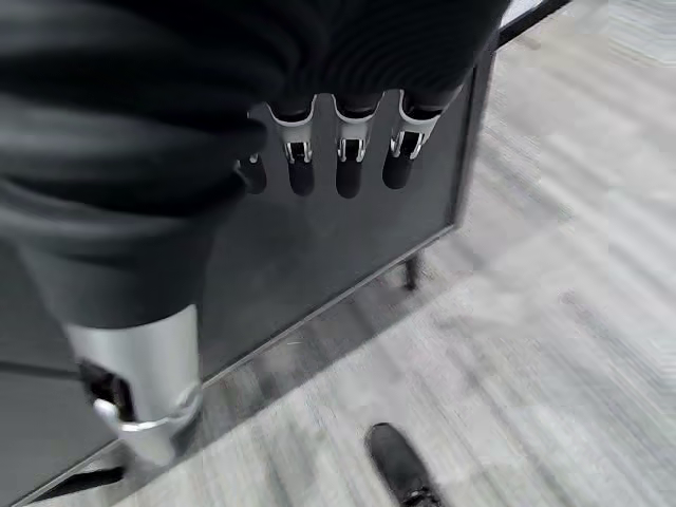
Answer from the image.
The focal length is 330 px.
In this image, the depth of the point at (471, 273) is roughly 64.9 centimetres.
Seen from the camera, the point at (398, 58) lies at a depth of 7.0 centimetres.
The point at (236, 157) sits 6.1 centimetres from the camera.
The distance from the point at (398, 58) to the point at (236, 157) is 4.1 centimetres.
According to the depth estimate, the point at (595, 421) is 49.7 centimetres from the camera.
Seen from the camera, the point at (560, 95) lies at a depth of 77.7 centimetres.
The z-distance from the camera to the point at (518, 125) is 77.5 centimetres.
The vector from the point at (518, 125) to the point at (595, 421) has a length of 63.2 centimetres.
